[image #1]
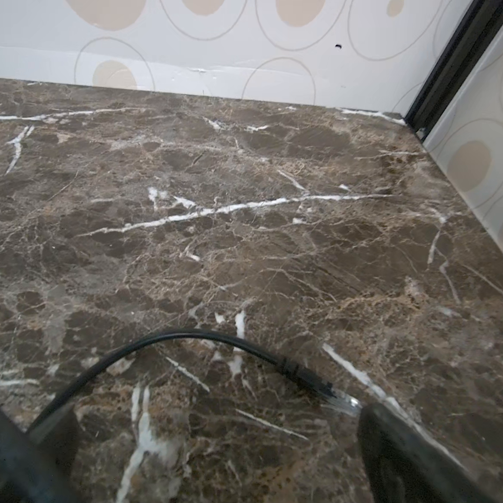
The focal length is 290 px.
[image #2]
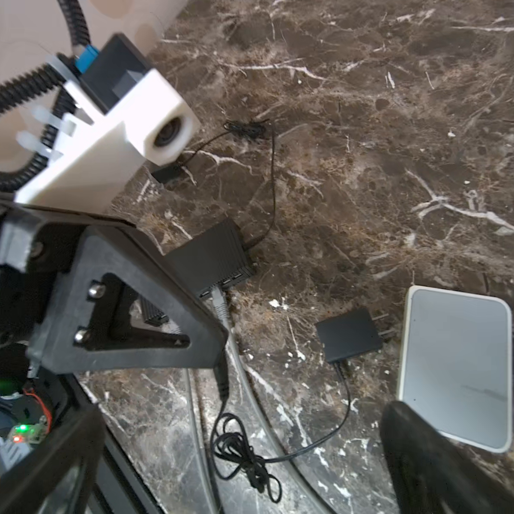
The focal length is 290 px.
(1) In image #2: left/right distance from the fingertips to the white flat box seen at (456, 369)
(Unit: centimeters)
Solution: 16.3 to the right
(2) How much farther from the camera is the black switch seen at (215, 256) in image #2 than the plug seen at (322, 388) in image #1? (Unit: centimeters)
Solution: 16.2
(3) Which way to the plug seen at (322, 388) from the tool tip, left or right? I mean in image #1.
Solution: right
